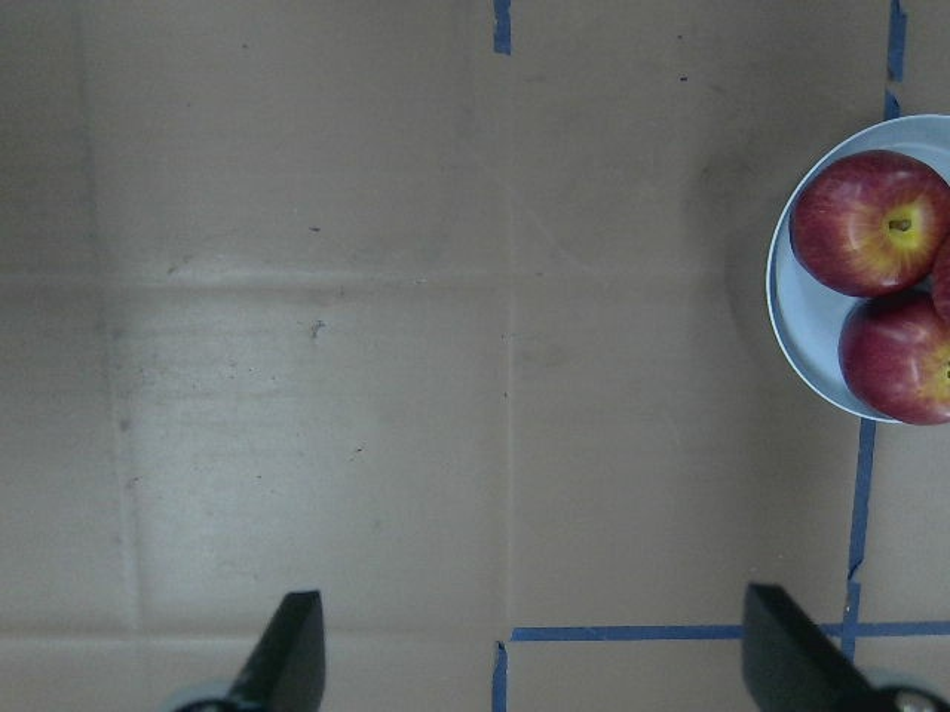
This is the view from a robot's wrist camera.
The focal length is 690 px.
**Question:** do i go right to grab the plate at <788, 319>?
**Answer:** Yes.

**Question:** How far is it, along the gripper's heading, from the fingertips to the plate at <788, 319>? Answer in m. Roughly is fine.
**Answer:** I'd say 0.28 metres.

